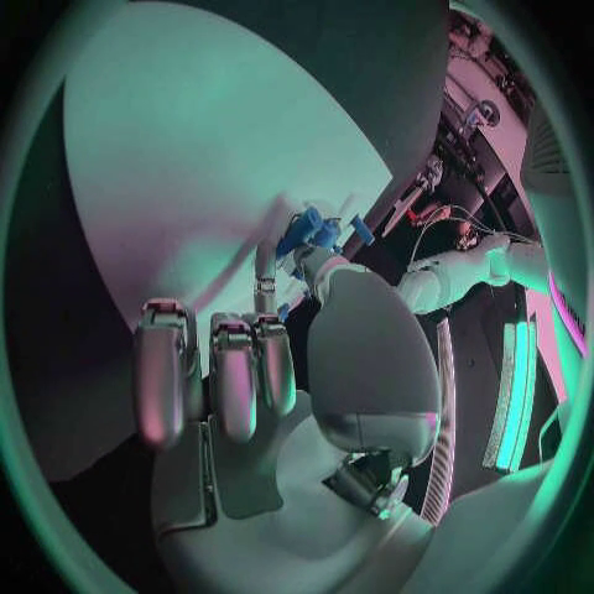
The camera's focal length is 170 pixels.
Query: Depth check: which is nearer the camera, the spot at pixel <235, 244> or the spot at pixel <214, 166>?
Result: the spot at pixel <214, 166>
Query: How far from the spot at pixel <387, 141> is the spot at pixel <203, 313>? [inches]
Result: 10.4 inches
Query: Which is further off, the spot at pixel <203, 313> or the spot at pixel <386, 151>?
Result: the spot at pixel <386, 151>
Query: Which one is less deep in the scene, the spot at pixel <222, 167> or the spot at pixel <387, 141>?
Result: the spot at pixel <222, 167>
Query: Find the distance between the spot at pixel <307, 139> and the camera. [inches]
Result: 3.5 inches
